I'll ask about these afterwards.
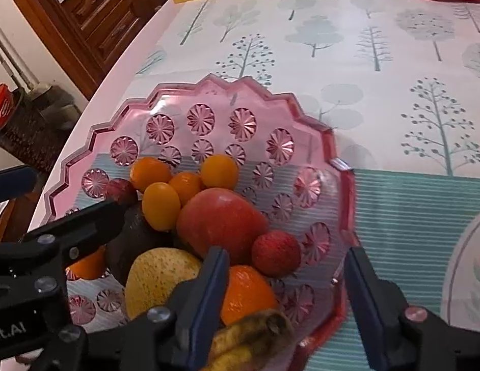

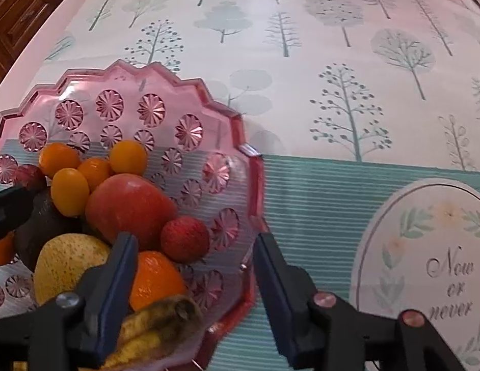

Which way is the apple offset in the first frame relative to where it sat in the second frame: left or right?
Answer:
right
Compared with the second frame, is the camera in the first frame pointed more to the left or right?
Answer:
left
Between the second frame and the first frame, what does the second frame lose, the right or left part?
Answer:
left
